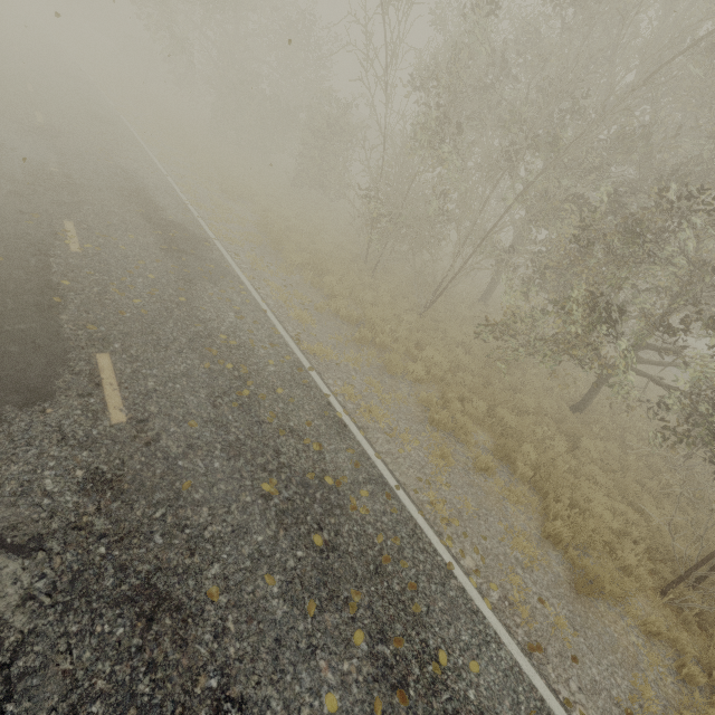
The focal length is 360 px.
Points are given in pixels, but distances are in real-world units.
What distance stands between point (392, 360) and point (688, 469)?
9498mm

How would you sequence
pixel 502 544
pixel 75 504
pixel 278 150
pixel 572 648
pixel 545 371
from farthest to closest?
pixel 278 150
pixel 545 371
pixel 502 544
pixel 572 648
pixel 75 504

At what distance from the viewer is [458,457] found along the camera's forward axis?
7.64 meters

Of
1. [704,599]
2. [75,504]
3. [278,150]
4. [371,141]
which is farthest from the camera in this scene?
[371,141]

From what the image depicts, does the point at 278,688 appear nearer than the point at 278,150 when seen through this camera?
Yes

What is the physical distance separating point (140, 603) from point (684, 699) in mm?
7187

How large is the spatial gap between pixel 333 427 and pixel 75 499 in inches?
149

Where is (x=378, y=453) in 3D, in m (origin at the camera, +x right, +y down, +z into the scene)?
(0.39, 1.80, 6.72)

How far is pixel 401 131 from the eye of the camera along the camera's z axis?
12.3 m

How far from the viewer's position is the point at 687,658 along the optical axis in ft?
18.2

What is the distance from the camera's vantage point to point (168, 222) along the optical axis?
10.7 metres

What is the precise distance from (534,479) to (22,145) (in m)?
17.0

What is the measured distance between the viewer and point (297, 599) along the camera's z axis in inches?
160

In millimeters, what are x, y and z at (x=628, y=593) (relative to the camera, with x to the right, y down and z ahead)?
(4772, 4162, 6297)

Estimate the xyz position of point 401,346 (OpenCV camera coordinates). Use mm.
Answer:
(1221, -294, 9891)

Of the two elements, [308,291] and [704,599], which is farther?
[308,291]

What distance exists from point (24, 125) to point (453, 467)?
1740 cm

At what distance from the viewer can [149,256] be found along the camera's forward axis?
8.66 meters

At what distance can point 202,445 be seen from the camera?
16.9ft

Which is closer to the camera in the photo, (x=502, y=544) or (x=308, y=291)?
(x=502, y=544)

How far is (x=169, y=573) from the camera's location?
3770 mm

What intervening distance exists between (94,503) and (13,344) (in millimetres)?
3031

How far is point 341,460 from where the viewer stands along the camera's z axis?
19.8 feet
